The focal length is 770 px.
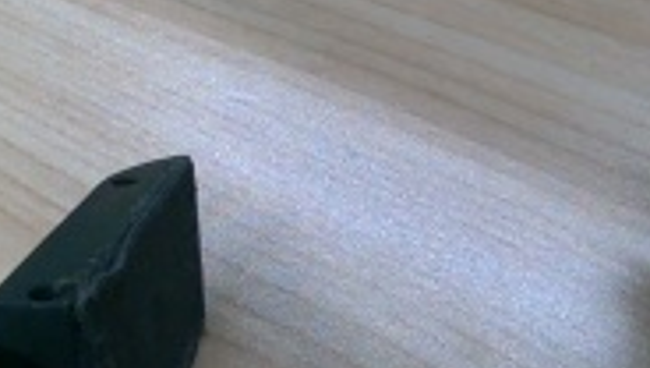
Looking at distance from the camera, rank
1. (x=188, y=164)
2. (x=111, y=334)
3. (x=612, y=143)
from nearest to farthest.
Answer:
1. (x=111, y=334)
2. (x=188, y=164)
3. (x=612, y=143)

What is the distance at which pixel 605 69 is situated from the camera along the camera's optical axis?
4.85 inches

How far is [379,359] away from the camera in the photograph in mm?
103

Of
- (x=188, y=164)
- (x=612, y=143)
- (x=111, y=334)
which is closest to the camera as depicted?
(x=111, y=334)

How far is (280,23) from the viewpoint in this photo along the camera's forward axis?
0.132 metres

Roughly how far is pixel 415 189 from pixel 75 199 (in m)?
0.051

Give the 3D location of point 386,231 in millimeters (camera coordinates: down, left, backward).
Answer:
(7, -9, -112)

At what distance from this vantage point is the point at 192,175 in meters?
0.093

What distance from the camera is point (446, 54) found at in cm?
12.6

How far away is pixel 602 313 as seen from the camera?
0.104 metres

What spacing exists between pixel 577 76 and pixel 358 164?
39mm

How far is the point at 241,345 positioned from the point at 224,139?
33mm

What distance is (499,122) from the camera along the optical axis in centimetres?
12.0

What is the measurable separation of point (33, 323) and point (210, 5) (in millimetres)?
81

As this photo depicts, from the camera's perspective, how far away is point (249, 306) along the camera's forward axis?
10.8 cm

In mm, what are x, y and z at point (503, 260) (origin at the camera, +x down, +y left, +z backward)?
(11, -26, -109)

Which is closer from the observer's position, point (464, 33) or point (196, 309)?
point (196, 309)

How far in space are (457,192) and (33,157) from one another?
2.57 inches

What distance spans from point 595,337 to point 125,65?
8.5 cm

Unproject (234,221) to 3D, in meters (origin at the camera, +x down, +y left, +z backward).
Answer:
(0.005, 0.013, -0.115)

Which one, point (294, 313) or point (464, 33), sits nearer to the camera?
point (294, 313)

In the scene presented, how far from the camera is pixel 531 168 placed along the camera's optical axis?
0.115 m

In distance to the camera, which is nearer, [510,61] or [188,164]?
[188,164]
